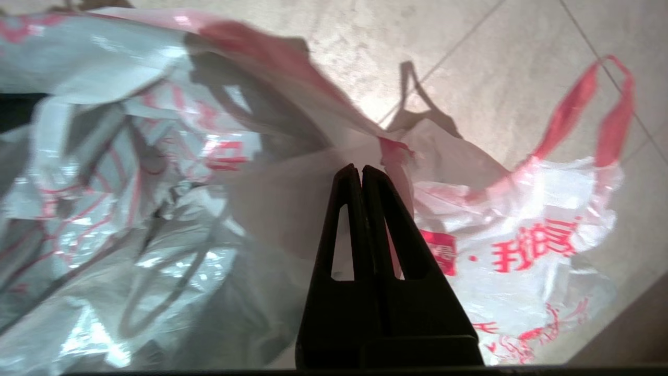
- what is distance of the surface at (513,44) to the camera
(in centimetres)
- 39.9 centimetres
- The surface at (646,250) or the surface at (567,100), farther from camera?
- the surface at (646,250)
- What distance is the surface at (469,126) from the camera at? (in centimetres)
- 42.1 centimetres
